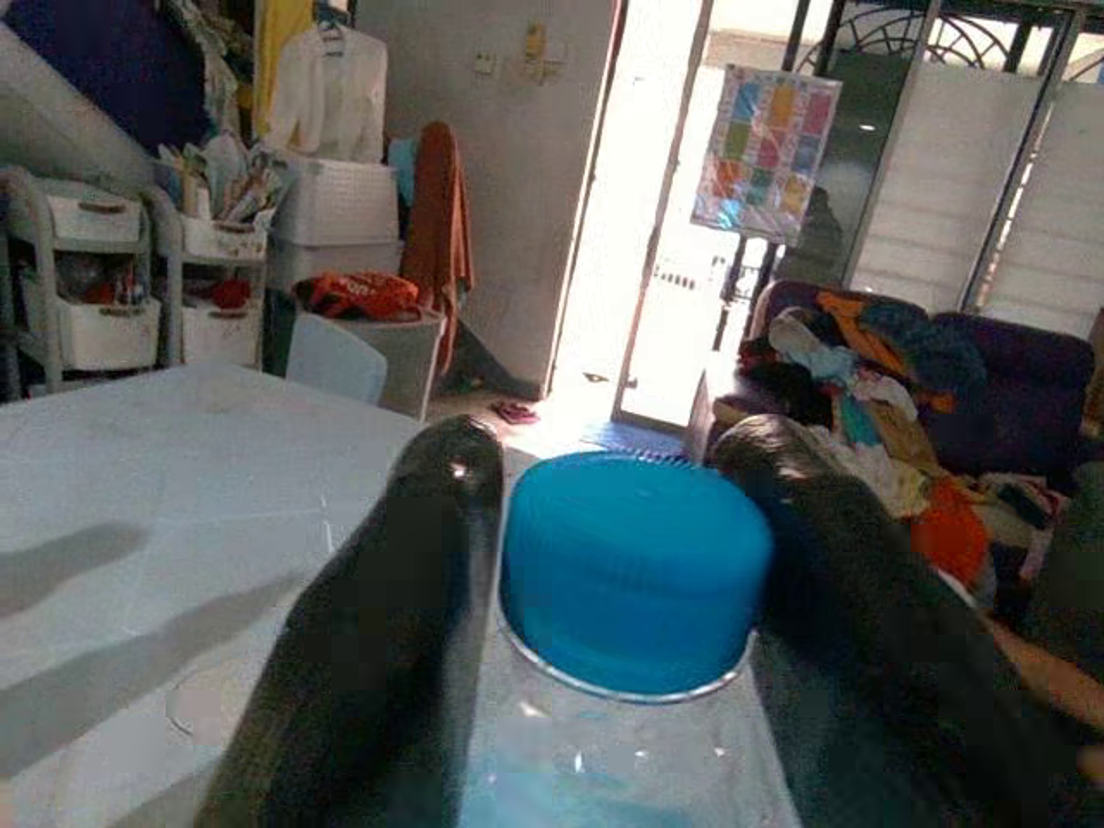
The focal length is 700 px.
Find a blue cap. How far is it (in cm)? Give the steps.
Position in the image: (633, 559)
Endpoints: (502, 561), (759, 594)
Size in pixels = √((759 − 502)² + (594 − 561)²) = 259 px
True size ≈ 2.8 cm
Depth = focal length × true size ÷ size in pixels = 700 × 2.8 ÷ 259 = 7.6 cm
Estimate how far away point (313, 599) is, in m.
0.065
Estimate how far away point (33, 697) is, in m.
0.298
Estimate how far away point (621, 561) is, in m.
0.070
